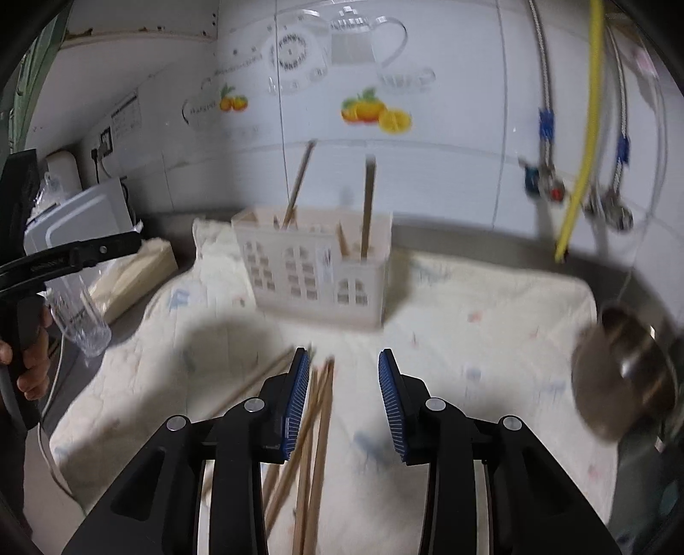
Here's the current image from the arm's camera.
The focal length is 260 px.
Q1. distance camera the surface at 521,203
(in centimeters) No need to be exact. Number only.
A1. 30

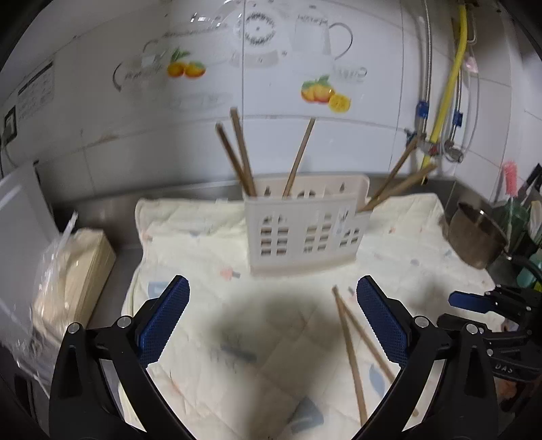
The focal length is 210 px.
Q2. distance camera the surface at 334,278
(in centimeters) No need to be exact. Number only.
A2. 32

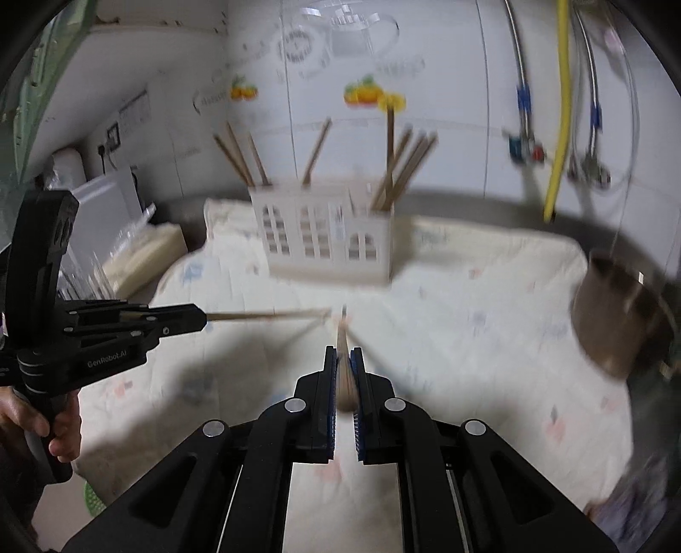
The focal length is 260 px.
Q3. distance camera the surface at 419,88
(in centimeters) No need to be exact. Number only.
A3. 30

